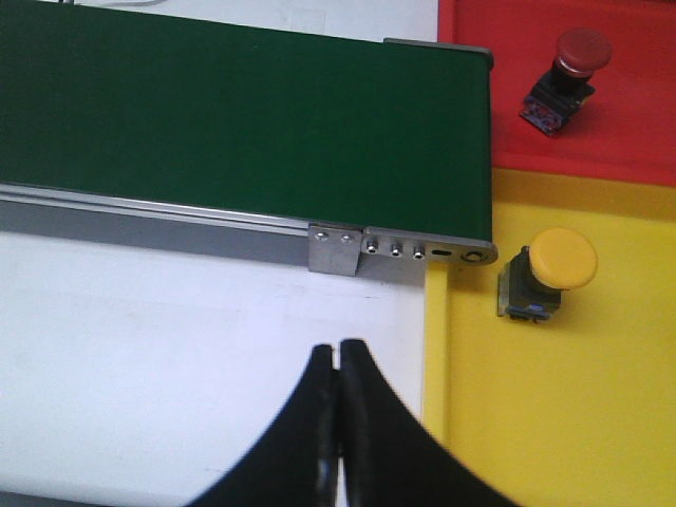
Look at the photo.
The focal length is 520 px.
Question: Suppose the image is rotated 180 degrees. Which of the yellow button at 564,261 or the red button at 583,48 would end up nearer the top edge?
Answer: the yellow button

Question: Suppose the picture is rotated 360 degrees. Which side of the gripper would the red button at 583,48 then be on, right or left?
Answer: right

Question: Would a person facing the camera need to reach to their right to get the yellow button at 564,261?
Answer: no

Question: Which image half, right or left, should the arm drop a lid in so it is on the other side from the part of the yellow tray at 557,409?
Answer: left

